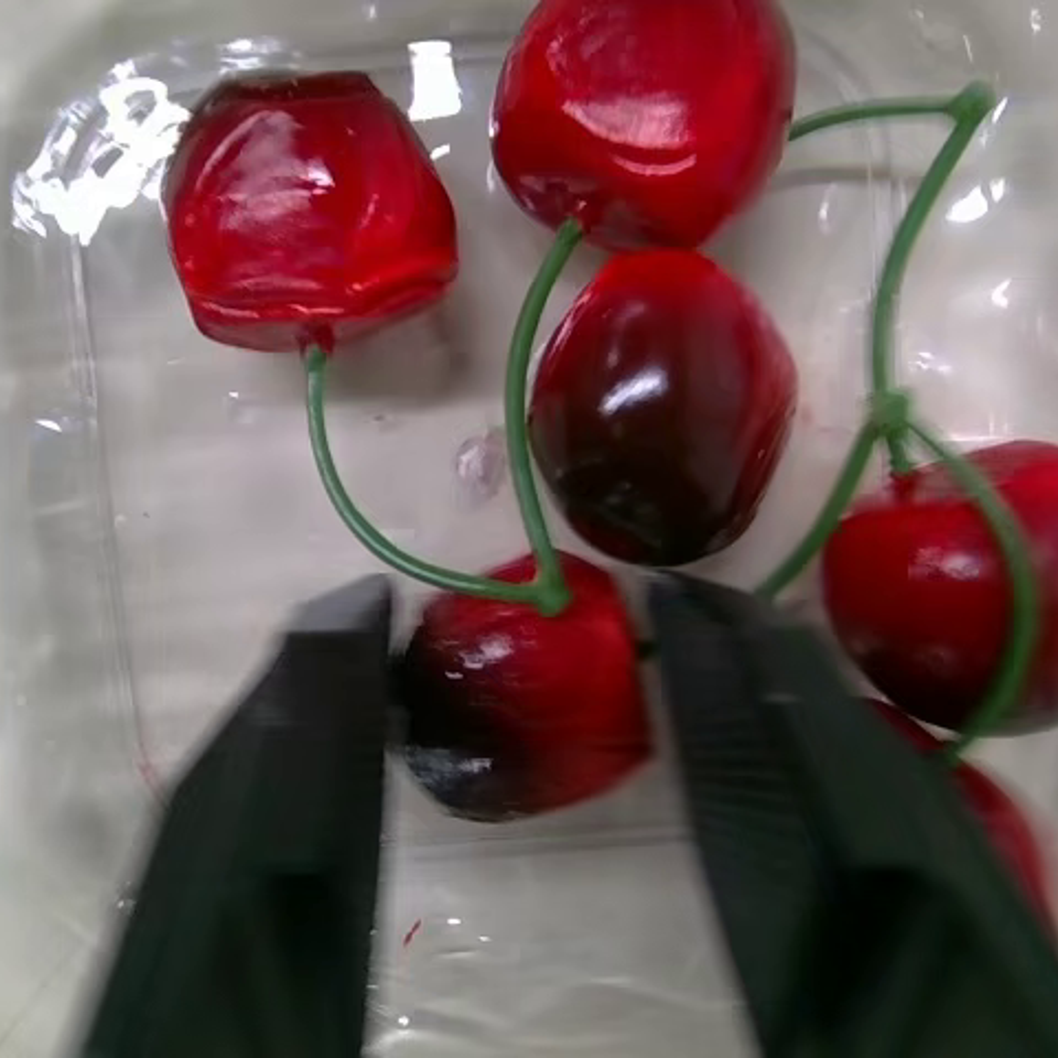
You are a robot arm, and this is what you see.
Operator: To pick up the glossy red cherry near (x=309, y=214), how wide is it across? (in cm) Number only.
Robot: 2.9
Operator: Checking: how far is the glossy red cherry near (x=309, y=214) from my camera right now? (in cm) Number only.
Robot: 8.6
